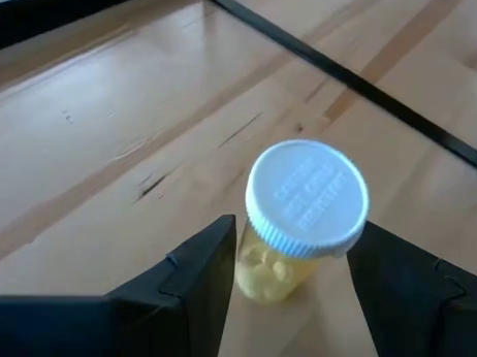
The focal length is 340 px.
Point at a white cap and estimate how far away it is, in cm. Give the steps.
Location: (307, 188)
Edges: (246, 198), (368, 198)
Span in pixels = 368 - 246 = 122 px
Physical span ≈ 2.7 cm
Depth = focal length × physical span / span in pixels = 340 × 2.7 / 122 = 7.5 cm
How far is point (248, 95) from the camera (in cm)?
17.2
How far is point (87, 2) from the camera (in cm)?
17.9
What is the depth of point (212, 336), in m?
0.076
